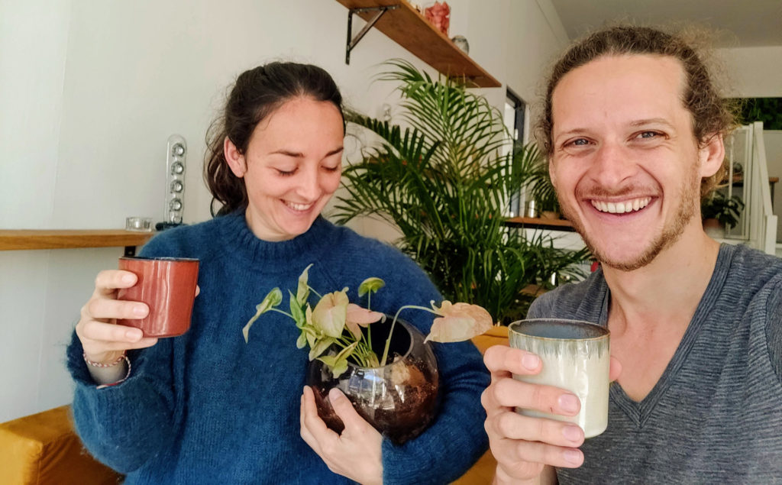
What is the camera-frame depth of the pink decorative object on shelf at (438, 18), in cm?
304.6
